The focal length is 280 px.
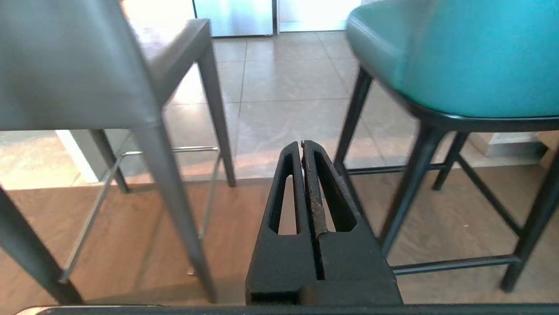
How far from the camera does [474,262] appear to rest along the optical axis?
2.117 ft

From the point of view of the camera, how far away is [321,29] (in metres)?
2.445

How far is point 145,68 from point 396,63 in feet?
1.145

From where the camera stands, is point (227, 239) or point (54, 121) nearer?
point (54, 121)

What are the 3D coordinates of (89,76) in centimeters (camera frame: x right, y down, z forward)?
(-22.8, -9.8, 33.5)

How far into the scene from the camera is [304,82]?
5.557ft

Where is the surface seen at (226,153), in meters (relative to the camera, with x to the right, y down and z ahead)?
(-0.174, -0.015, 0.940)

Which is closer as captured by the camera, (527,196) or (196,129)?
(527,196)

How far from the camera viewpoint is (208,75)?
2.438 feet

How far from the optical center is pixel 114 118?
1.224ft

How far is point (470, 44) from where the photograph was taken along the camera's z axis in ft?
1.010

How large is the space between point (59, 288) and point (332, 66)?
5.734ft

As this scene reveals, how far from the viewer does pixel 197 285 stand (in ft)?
2.528

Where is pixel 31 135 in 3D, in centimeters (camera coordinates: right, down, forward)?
(-117.3, -10.6, 132.2)

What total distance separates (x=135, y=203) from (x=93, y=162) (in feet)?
0.774

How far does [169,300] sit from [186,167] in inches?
20.67

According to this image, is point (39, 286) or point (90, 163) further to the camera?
point (90, 163)

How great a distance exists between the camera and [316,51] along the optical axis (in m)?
2.078

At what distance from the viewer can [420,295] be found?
73.7 cm

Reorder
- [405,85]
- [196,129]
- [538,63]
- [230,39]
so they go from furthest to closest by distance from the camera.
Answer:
[230,39] → [196,129] → [405,85] → [538,63]

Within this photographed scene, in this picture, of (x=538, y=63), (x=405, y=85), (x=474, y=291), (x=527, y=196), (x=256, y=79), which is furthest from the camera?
(x=256, y=79)

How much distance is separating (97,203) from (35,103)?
540 millimetres

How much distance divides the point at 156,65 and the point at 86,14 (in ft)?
0.488
